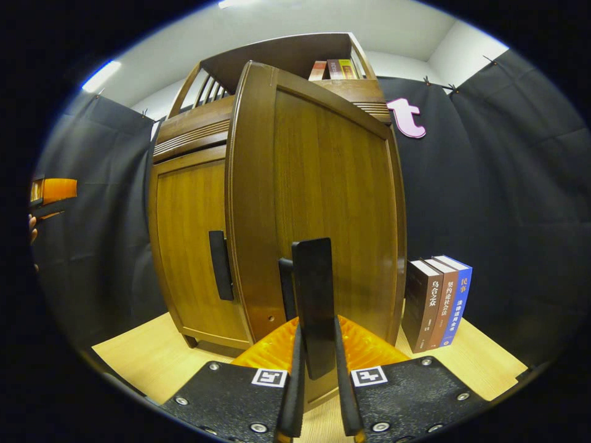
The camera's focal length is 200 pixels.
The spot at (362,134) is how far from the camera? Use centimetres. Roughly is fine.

~27 cm

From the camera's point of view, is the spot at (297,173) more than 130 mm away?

yep

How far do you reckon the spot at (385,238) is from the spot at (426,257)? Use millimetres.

~715 mm

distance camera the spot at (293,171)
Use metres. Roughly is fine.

~0.19 m

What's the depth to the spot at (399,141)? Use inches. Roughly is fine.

~32 in

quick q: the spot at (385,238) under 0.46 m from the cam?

yep

